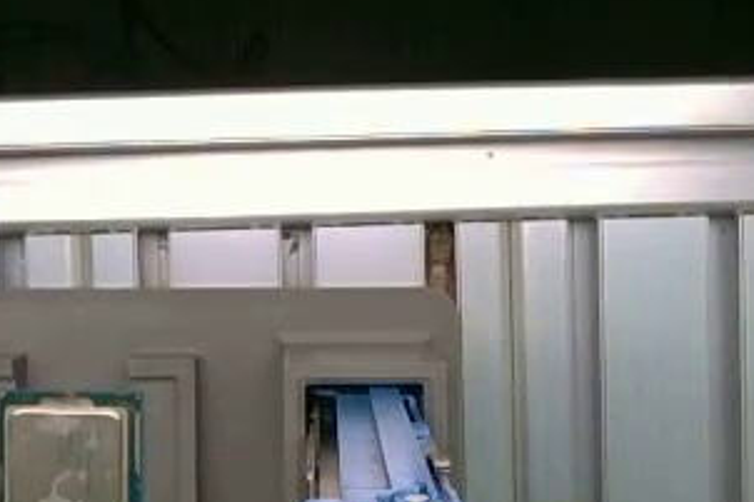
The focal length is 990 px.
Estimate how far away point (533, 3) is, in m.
1.107
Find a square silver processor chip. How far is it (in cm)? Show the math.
Pixel: (66, 443)
Edges: (3, 462), (131, 462)
Span in pixels = 131 − 3 = 128 px
True span ≈ 3.3 cm
Depth = focal length × true span ÷ span in pixels = 990 × 3.3 ÷ 128 = 25.5 cm
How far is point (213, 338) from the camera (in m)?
0.269
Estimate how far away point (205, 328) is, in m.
0.269
